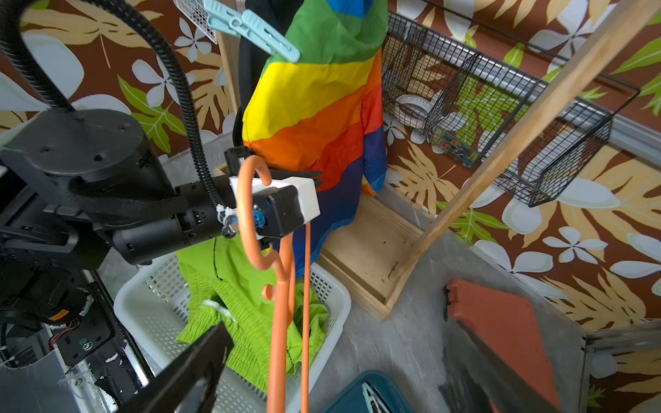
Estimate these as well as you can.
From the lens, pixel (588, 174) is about forty-four centimetres away.
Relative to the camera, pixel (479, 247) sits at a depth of sixty-nine centimetres.
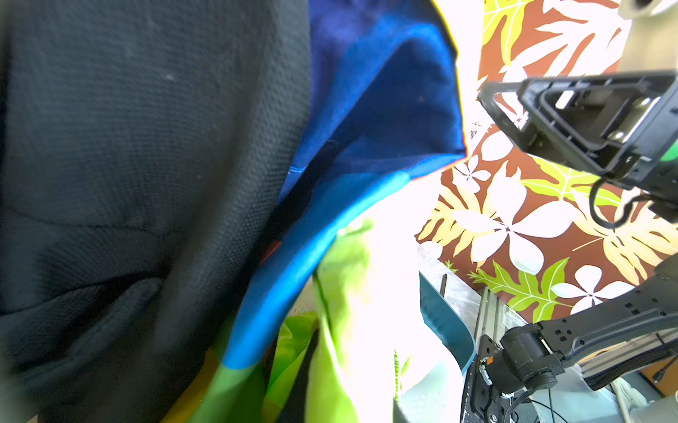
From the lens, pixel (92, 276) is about eight centimetres away.
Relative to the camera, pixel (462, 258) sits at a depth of seventy-eight centimetres.
